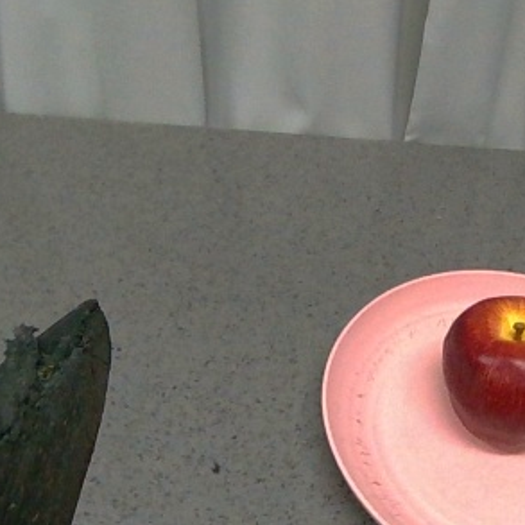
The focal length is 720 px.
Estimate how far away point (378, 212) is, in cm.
61.6
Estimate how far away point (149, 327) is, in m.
0.489
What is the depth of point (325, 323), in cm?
50.0
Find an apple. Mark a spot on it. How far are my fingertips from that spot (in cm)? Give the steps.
Where the fingertips would meet: at (406, 323), depth ≈ 10.2 cm
Apple: at (511, 357), depth ≈ 37.7 cm
Ahead = object depth − fingertip depth = 37.7 − 10.2 = 27.5 cm
Right of the fingertips ≈ 8.4 cm
Down from the fingertips ≈ 6.8 cm
Distance = √(ahead² + right² + down²) = √(27.5² + 8.4² + 6.8²) = 29.5 cm
